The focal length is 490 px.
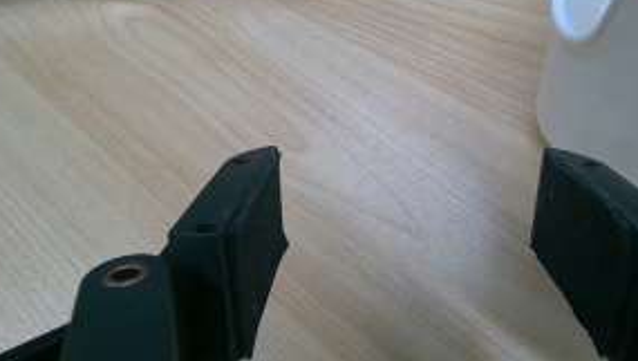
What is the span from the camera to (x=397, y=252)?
0.143 metres

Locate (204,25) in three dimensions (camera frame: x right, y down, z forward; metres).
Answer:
(-0.046, -0.063, 0.203)

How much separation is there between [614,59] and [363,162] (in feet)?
0.258

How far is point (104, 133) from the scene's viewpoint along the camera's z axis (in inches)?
7.10

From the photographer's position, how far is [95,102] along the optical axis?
7.43 inches

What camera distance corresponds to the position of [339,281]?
0.465ft

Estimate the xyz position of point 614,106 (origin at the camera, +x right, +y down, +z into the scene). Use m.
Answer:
(0.077, -0.019, 0.119)

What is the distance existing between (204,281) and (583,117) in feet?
0.364

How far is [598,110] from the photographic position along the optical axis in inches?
4.84

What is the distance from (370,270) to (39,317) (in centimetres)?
9.7

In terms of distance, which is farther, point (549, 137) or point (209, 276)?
point (549, 137)

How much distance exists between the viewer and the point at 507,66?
0.171 metres

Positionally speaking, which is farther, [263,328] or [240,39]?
[240,39]

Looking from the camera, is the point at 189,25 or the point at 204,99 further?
the point at 189,25

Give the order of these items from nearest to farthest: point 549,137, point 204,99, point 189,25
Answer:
1. point 549,137
2. point 204,99
3. point 189,25

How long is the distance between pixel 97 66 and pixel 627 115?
0.187 m

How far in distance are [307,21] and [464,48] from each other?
0.208ft

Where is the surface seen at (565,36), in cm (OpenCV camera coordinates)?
(6.2, -3.6, 11.6)

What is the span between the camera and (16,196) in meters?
0.172

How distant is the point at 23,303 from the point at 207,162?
0.219ft

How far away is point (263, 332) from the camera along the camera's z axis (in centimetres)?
13.8

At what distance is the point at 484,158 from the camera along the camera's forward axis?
15.4 cm

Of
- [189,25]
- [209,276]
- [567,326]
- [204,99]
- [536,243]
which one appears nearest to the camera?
[209,276]
